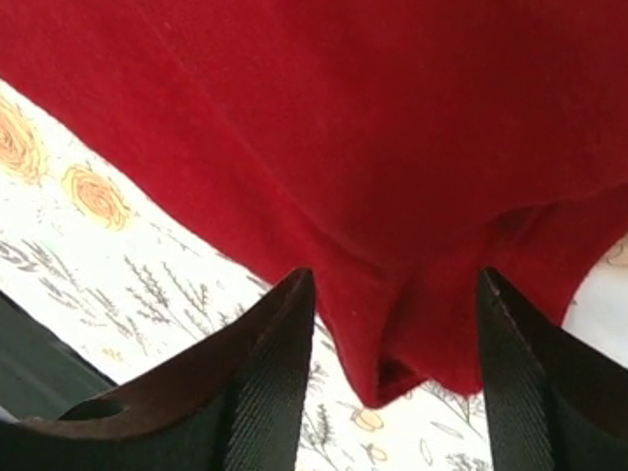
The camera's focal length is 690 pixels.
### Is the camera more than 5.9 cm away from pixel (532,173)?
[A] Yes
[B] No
A

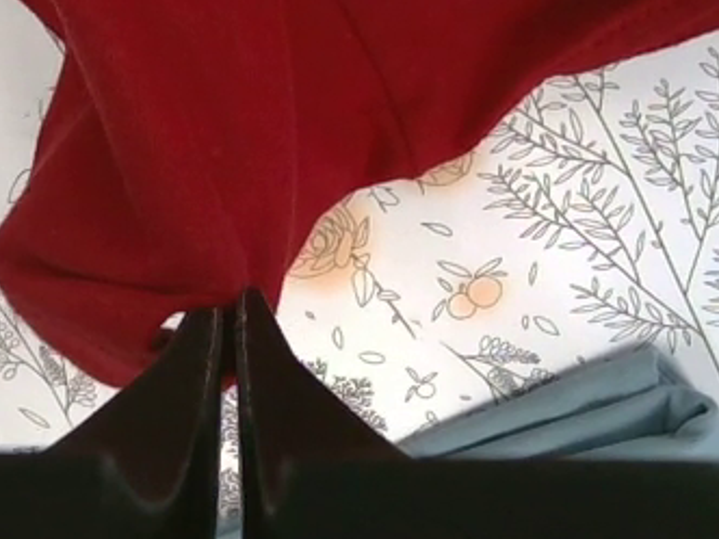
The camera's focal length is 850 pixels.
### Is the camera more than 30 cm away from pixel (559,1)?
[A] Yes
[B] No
B

